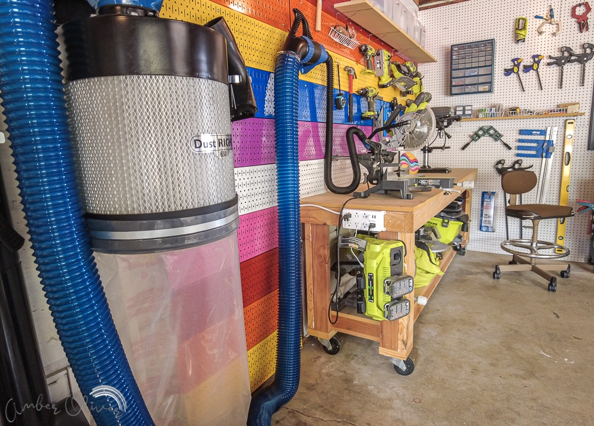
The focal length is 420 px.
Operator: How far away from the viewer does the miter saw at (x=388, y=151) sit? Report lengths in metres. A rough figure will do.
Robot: 2.27
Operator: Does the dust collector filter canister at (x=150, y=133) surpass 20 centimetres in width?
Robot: Yes.
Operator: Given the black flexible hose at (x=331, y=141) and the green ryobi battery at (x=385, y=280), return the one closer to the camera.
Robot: green ryobi battery
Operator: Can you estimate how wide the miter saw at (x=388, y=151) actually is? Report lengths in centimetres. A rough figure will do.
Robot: 68
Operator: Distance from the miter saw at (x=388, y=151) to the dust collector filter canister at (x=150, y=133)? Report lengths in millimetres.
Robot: 1499
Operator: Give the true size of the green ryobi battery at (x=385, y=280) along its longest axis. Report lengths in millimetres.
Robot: 359
